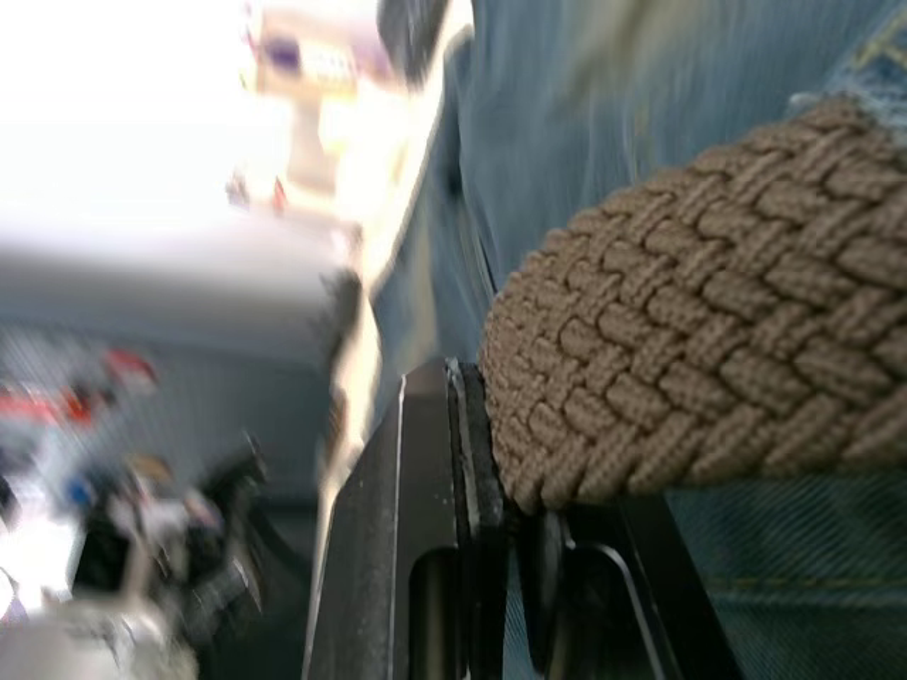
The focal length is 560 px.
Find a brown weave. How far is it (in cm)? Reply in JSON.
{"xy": [706, 332], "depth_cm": 5.3}
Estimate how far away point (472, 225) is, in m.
0.30
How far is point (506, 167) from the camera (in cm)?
27.2
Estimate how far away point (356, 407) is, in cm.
72.0
